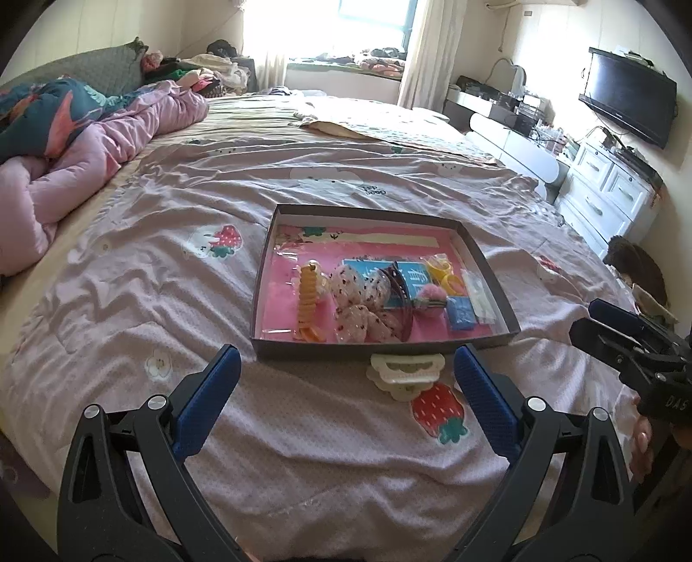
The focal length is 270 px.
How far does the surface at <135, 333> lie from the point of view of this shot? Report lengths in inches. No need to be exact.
9 in
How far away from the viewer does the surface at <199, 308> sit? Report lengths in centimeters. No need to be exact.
27 cm
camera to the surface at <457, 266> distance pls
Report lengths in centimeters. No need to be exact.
39 cm
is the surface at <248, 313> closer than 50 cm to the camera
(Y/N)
Y
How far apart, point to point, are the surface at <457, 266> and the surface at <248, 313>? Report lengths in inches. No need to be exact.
12 in
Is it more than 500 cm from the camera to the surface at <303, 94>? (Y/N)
N
